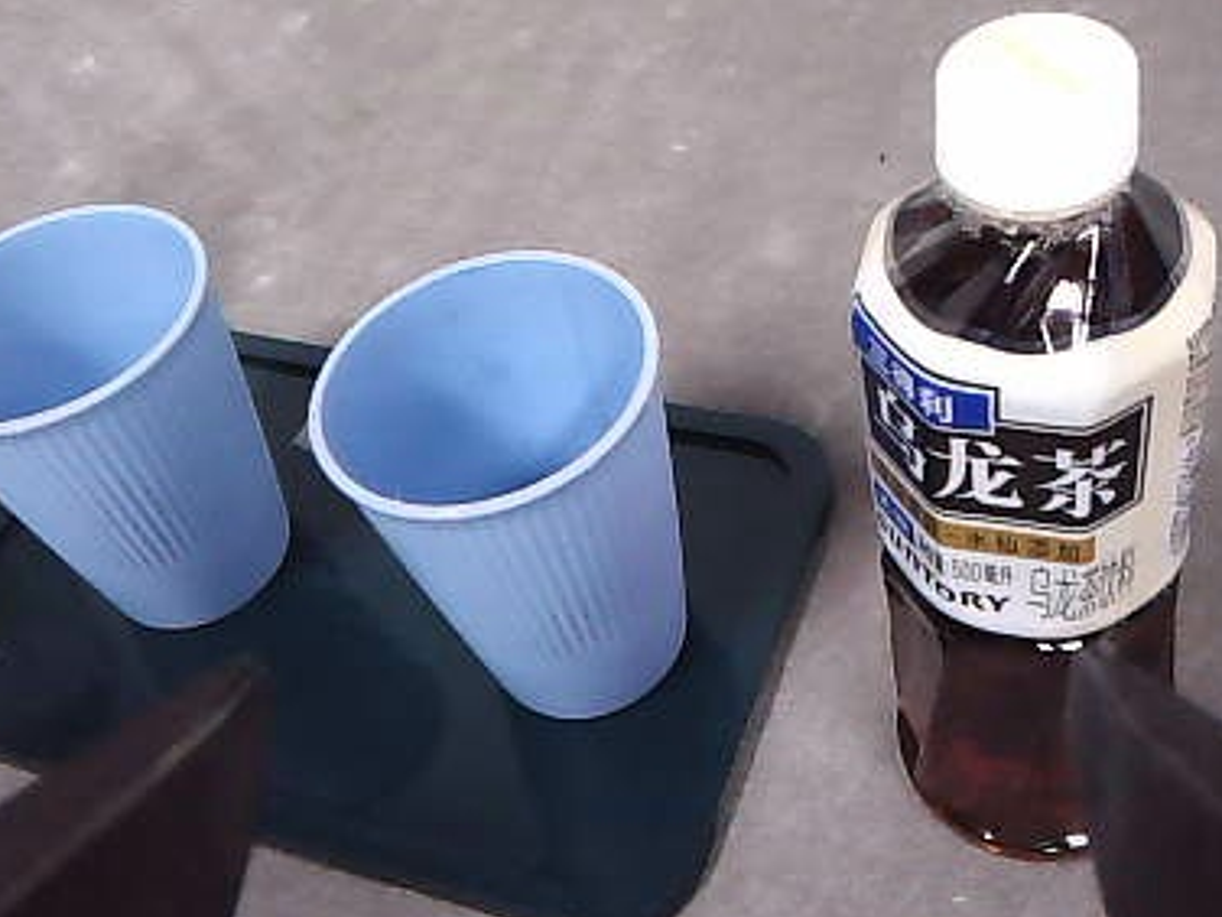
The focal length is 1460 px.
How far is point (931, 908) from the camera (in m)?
0.34
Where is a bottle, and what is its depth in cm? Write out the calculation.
Pixel: (1035, 287)
Opposite edges: (869, 419), (1196, 449)
Span in pixels = √((1196 - 869)² + (449 - 419)²) = 328 px
Physical span ≈ 5.5 cm
Depth = focal length · physical span / span in pixels = 1460 · 5.5 / 328 = 24.5 cm
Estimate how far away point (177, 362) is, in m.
0.37
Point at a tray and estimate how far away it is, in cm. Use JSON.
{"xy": [414, 775], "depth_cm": 38.5}
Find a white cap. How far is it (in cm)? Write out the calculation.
Pixel: (1035, 86)
Opposite edges: (1036, 14), (1036, 216)
Span in pixels = 216 - 14 = 202 px
Physical span ≈ 3.1 cm
Depth = focal length · physical span / span in pixels = 1460 · 3.1 / 202 = 22.4 cm
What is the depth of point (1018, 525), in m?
0.25
